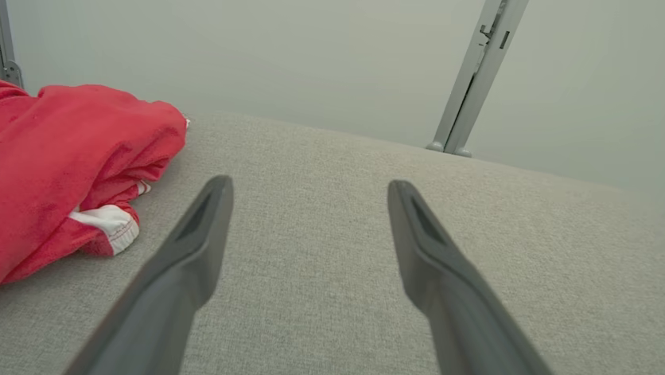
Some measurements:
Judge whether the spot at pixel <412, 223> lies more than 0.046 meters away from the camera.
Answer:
yep
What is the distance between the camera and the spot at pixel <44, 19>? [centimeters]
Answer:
73.4 centimeters
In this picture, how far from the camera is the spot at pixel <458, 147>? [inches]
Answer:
35.7 inches
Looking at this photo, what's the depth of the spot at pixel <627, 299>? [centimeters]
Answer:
33.7 centimeters
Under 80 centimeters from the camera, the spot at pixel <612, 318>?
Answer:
yep
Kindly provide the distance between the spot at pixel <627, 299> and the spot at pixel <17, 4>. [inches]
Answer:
42.2 inches
